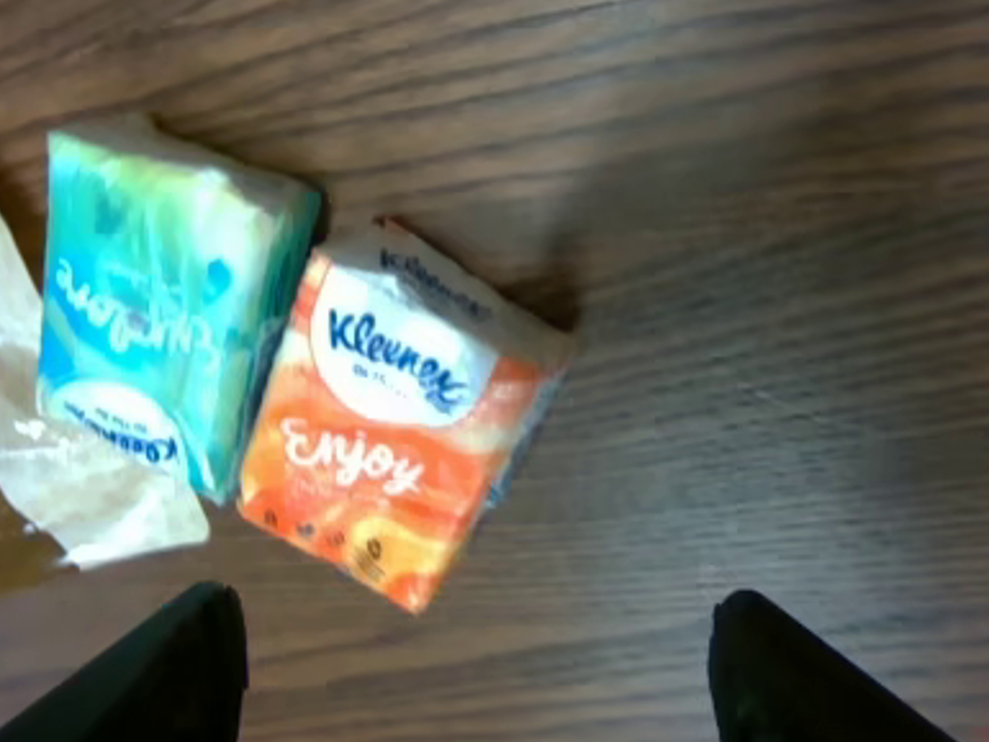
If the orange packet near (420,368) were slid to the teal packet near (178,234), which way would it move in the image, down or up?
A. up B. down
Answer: A.
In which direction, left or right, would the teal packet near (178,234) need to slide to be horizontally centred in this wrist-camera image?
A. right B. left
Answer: A.
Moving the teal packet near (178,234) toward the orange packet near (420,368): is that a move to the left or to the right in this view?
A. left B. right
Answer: B.
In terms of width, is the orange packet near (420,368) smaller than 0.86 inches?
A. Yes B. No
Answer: B.
